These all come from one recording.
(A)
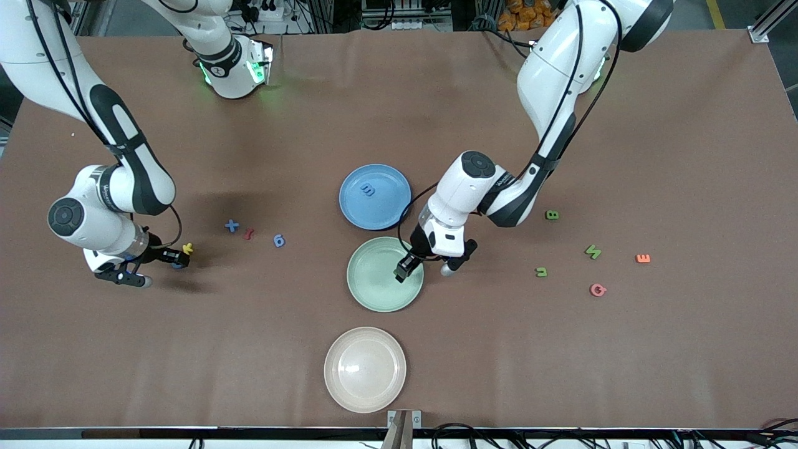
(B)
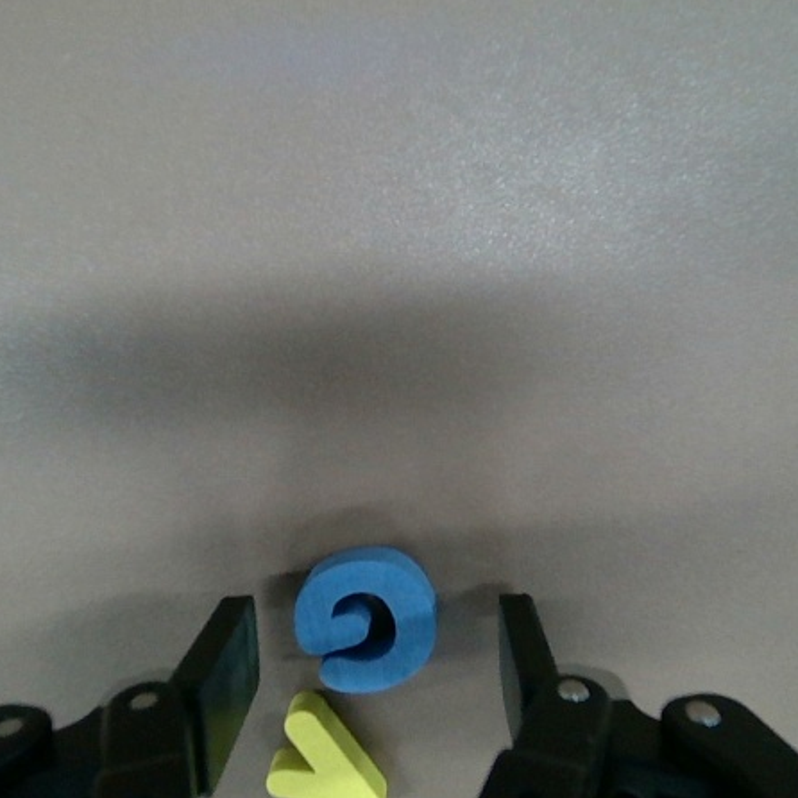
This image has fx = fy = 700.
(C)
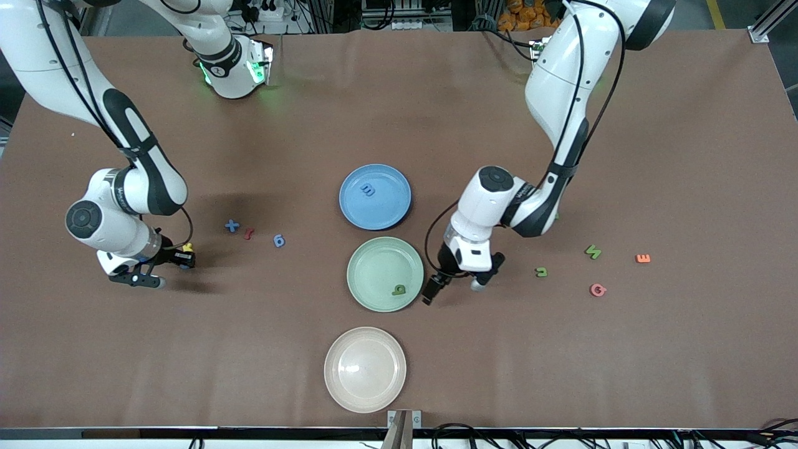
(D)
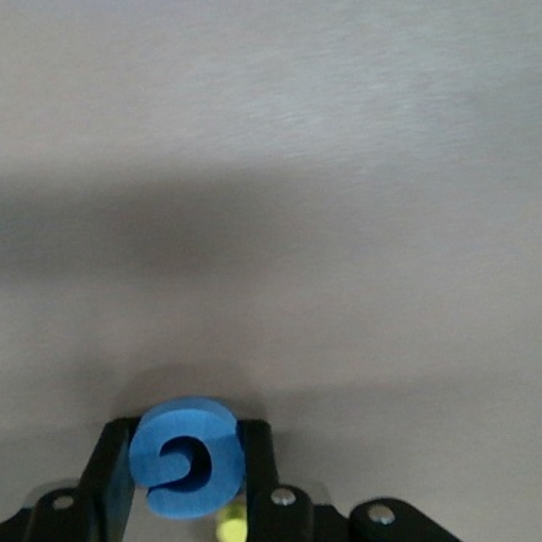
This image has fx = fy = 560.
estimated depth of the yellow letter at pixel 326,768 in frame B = 0.161m
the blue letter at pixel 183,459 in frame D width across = 0.030m
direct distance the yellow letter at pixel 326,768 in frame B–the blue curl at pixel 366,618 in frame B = 0.039m
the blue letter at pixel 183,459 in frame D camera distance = 0.148m
